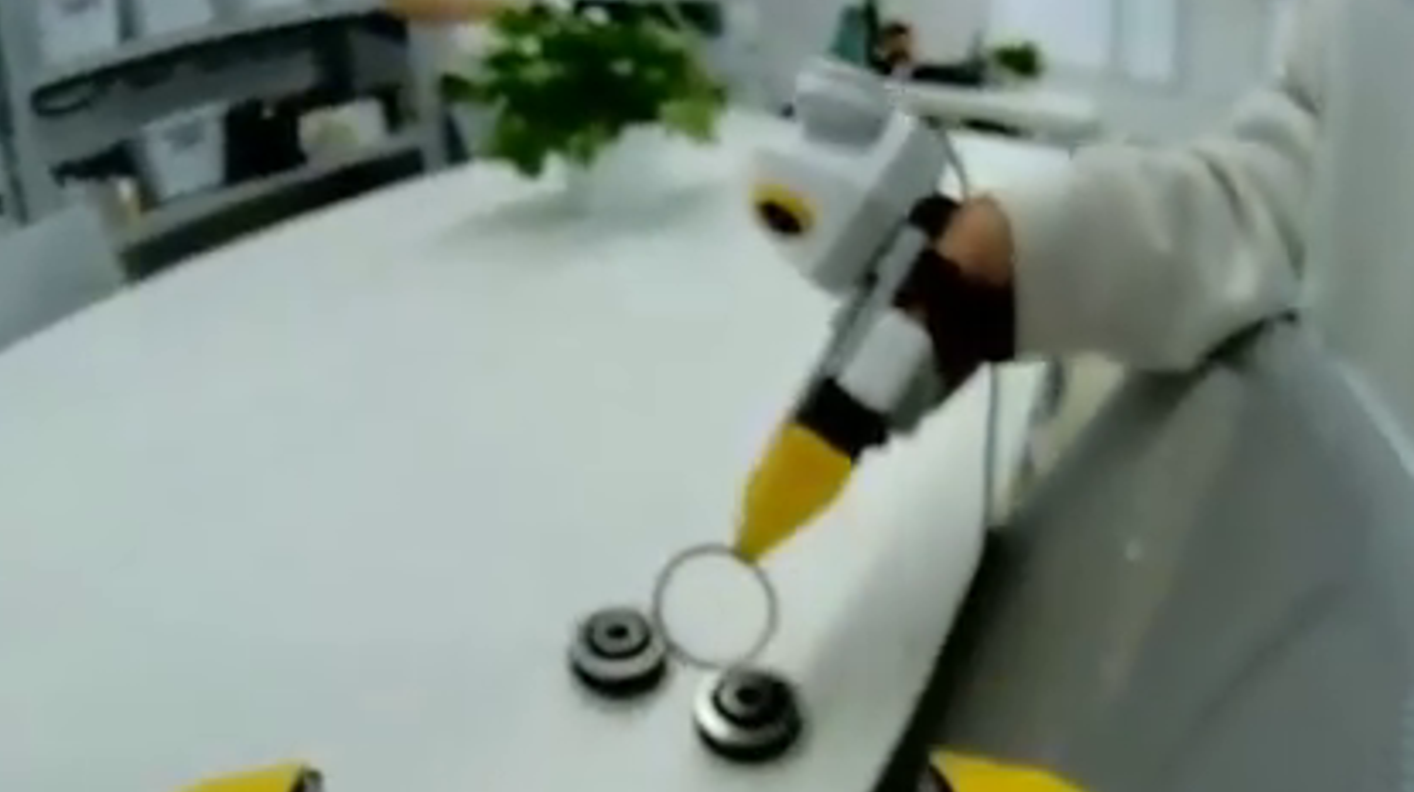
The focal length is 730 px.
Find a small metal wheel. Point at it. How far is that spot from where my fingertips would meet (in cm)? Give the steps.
Where the fingertips would meet: at (626, 775), depth ≈ 11.6 cm
Small metal wheel: at (619, 653), depth ≈ 29.6 cm
Forward = object depth - fingertip depth = 29.6 - 11.6 = 18.0 cm
Right of the fingertips ≈ 0.2 cm
Down from the fingertips ≈ 3.3 cm
Distance = √(forward² + right² + down²) = √(18.0² + 0.2² + 3.3²) = 18.3 cm
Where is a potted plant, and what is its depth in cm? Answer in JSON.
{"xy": [572, 83], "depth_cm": 83.3}
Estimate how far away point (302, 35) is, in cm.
241.6
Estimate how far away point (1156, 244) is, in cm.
23.0
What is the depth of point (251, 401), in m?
0.575
